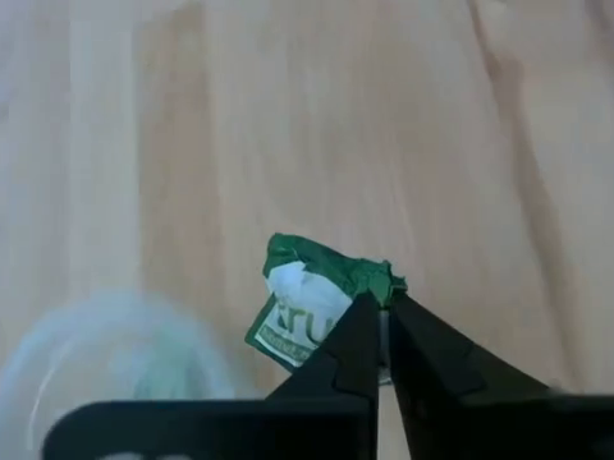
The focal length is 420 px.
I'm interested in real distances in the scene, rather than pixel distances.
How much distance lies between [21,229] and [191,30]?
0.500 feet

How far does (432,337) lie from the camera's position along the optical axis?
0.076m

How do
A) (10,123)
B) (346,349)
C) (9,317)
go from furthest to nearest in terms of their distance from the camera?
(10,123)
(9,317)
(346,349)

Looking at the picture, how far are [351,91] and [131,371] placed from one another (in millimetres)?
169

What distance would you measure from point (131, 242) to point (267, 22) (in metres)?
0.139

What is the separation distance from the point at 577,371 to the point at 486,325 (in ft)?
0.113

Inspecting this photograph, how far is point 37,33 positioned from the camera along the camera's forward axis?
28.9cm

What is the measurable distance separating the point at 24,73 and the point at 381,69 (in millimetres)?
237

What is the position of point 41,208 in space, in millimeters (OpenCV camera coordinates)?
(-153, -12, 251)

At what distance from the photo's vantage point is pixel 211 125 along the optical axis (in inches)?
8.83

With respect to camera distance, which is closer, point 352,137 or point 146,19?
point 352,137

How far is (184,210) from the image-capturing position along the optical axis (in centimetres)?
21.7

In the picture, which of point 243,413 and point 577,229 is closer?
point 243,413

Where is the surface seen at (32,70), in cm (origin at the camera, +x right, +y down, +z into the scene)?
(-17.7, -10.3, 28.2)

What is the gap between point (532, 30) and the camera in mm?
176

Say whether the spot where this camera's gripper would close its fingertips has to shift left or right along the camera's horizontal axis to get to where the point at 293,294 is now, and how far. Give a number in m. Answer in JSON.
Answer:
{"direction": "left", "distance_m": 0.022}

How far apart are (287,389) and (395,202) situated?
13.1 cm

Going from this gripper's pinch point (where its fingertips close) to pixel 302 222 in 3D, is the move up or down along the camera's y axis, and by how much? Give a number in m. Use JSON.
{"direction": "up", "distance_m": 0.023}

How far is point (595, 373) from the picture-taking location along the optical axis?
5.47 inches

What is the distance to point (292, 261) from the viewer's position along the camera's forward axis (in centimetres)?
11.5

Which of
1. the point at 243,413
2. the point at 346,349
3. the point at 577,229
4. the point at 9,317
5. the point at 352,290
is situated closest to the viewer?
the point at 243,413

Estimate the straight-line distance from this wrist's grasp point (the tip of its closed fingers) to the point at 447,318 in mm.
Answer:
66

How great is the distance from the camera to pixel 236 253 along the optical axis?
20.1 centimetres

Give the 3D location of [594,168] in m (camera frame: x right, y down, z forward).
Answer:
(0.114, -0.025, 0.154)

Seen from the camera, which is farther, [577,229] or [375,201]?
[375,201]

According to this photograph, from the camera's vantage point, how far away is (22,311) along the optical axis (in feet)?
0.780

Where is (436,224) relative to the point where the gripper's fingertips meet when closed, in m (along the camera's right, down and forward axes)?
(0.036, -0.023, 0.063)
